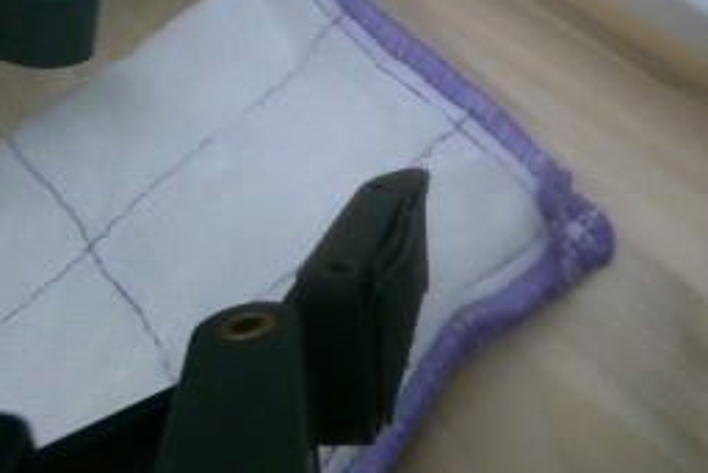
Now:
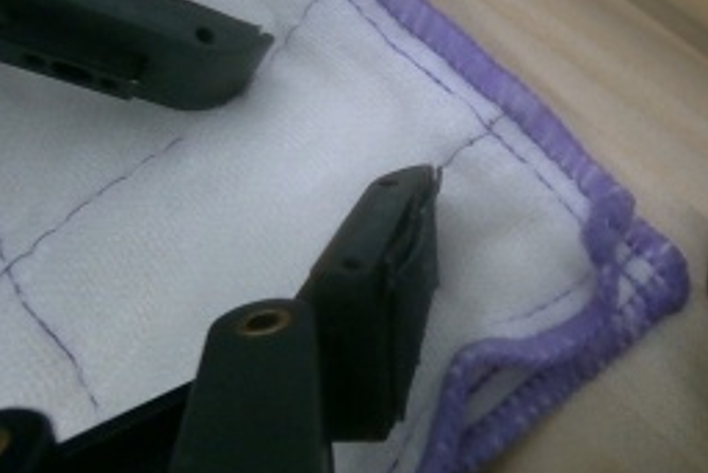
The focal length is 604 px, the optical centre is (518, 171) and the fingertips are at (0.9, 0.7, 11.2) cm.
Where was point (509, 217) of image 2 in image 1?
[476, 190]
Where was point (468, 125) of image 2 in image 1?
[441, 125]
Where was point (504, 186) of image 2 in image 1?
[471, 168]
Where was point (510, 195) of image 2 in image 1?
[476, 174]
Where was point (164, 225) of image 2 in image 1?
[204, 208]
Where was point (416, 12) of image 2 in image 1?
[399, 41]
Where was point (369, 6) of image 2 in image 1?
[363, 38]
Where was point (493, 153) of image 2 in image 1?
[461, 145]
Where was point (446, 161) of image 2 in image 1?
[425, 153]
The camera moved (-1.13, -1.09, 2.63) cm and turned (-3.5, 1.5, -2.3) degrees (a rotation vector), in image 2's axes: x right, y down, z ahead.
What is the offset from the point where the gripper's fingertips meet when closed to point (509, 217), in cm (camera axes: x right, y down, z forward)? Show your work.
Match in image 1: (476, 190)
Lens distortion: small
With the camera's turn undone = (476, 190) rotated by (3.5, -1.5, 2.3) degrees = (460, 151)
Shift in y = 151 − 217 = -66 px
Pixels from centre = 151 − 171 = -20 px
Depth = (focal length × move down − pixels from centre × move ahead) / shift = (604 × (-1.09) − (-20) × 2.63) / (-66) = (-658.36 − (-52.6)) / (-66) = -605.76 / (-66) = 9.2 cm
Right of the camera = (x − centre x) × depth / focal length = (509 − 518) × 9.2 / 604 = -0.1 cm
Down from the camera = (y − centre y) × depth / focal length = (217 − 171) × 9.2 / 604 = 0.7 cm
From the fingertips = (right, down, depth) − fingertips = (-0.1, 0.7, 9.2) − (0.9, 0.7, 11.2) = (-1.0, 0.0, -2.0) cm
Is that point where the fingertips would close? yes
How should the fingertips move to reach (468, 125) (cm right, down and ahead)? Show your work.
Match in image 1: (441, 125)
Lens distortion: small
With the camera's turn undone = (441, 125) rotated by (3.5, -1.5, 2.3) degrees = (427, 84)
Shift in x = 427 − 468 = -41 px
Pixels from centre = 427 − 518 = -91 px
Depth = (focal length × move right − pixels from centre × move ahead) / shift = (604 × (-1.13) − (-91) × 2.63) / (-41) = (-682.52 − (-239.33)) / (-41) = -443.19 / (-41) = 10.8 cm
Right of the camera = (x − centre x) × depth / focal length = (468 − 518) × 10.8 / 604 = -0.9 cm
Down from the camera = (y − centre y) × depth / focal length = (125 − 171) × 10.8 / 604 = -0.8 cm
From the fingertips = (right, down, depth) − fingertips = (-0.9, -0.8, 10.8) − (0.9, 0.7, 11.2) = (-1.8, -1.5, -0.4) cm
Is that point where the fingertips would close? maybe
